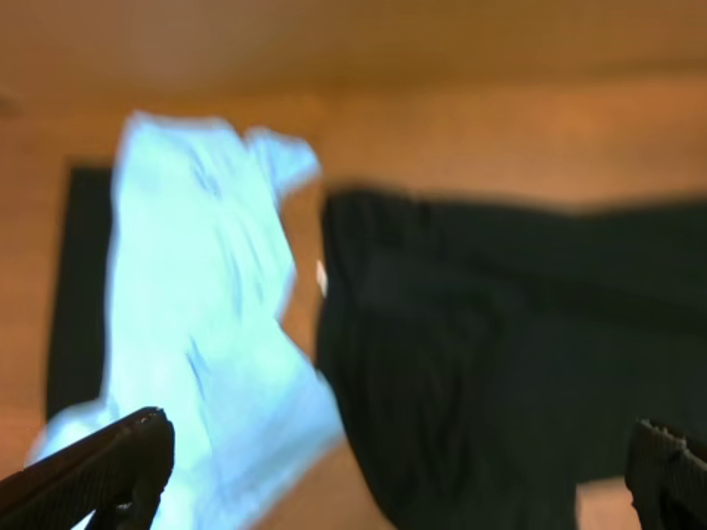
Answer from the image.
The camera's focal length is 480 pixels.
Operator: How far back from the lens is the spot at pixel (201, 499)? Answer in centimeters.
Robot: 46.8 centimeters.
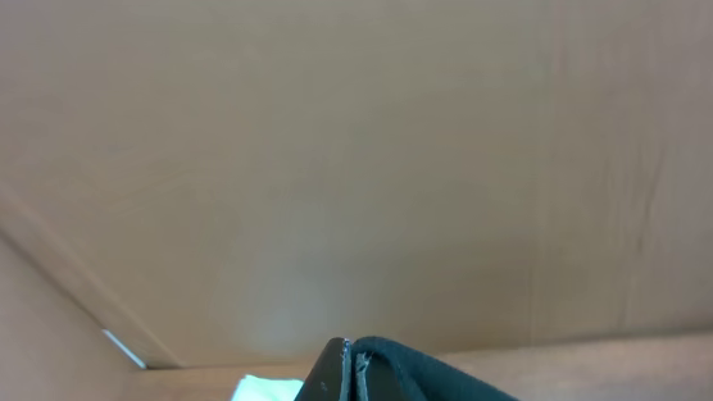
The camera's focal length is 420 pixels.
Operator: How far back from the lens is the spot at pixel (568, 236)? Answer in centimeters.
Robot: 56.1 centimeters.
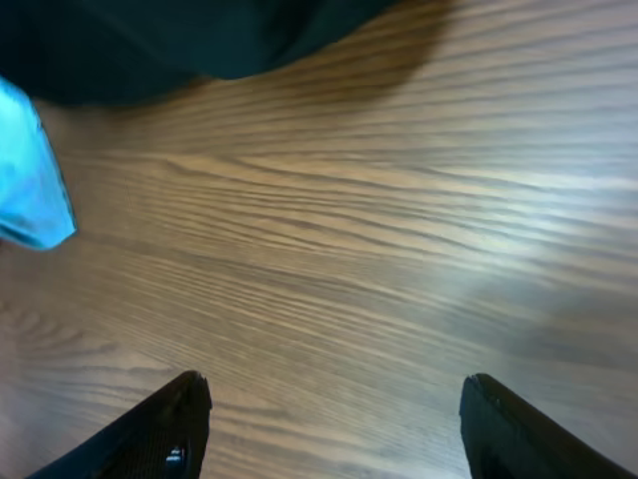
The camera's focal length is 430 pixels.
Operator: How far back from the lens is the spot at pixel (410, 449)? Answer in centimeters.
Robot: 24.3 centimeters.
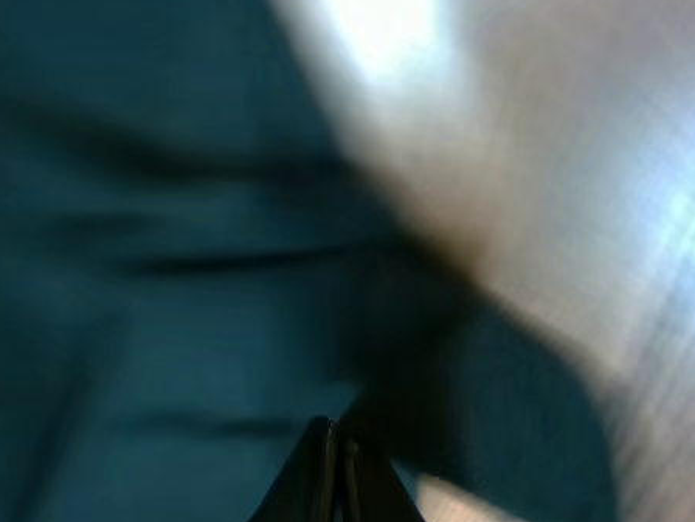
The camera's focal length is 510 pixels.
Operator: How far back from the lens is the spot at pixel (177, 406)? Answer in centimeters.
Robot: 21.0 centimeters.
